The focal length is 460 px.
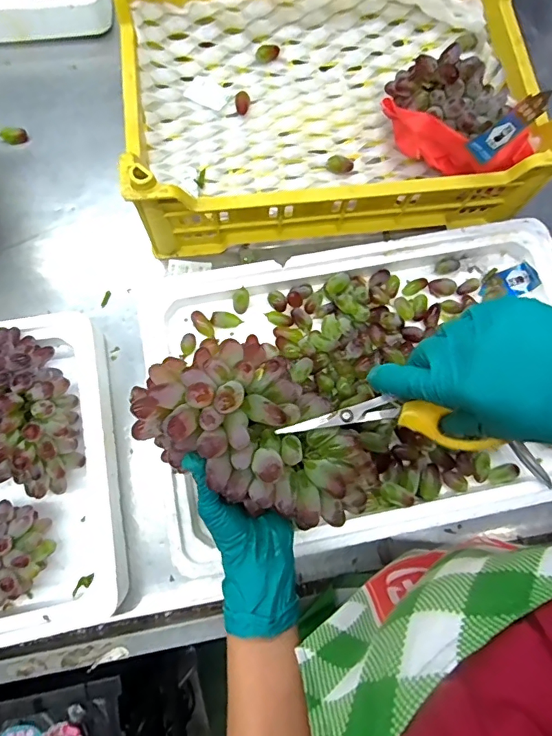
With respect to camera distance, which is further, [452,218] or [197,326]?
[452,218]

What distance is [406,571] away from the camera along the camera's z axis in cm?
36.6

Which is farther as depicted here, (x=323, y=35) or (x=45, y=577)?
(x=323, y=35)

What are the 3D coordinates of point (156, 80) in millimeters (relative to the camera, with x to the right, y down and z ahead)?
(-142, -345, 530)

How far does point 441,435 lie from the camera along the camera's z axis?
0.277 meters

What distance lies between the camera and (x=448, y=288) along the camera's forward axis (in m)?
0.536

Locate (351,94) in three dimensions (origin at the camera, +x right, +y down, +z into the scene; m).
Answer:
(0.097, -0.350, 0.571)

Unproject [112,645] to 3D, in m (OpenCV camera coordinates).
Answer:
(-0.155, 0.263, 0.454)

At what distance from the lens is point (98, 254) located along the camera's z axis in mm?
560

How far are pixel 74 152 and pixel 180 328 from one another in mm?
292

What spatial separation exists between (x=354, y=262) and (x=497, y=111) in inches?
8.54

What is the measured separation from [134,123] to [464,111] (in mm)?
349

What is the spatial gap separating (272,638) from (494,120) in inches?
21.16

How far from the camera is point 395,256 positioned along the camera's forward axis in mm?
529

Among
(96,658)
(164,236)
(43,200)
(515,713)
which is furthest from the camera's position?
(43,200)

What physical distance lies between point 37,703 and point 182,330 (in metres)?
0.379

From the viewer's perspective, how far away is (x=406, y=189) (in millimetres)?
483

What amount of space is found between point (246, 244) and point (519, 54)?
0.392 m

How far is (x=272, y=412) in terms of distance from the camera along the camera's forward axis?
0.321m

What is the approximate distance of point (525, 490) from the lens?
1.573ft

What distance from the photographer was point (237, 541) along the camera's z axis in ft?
1.160

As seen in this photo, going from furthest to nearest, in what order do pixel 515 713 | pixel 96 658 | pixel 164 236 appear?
pixel 164 236, pixel 96 658, pixel 515 713
